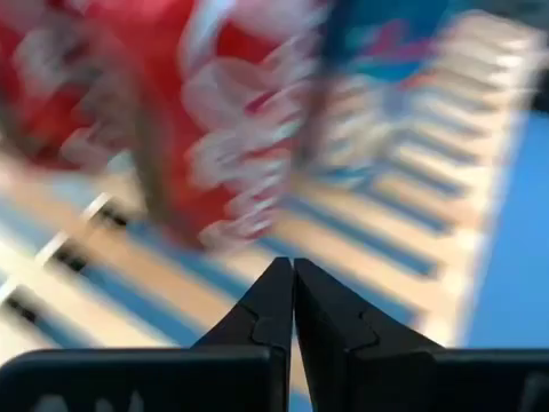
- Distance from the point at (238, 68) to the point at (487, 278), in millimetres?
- 388 millimeters.
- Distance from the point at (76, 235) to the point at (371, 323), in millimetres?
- 147 millimeters.
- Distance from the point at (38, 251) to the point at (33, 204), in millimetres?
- 26 millimeters.
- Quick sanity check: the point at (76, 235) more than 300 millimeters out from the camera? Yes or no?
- No.
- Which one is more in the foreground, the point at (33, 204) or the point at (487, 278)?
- The point at (33, 204).
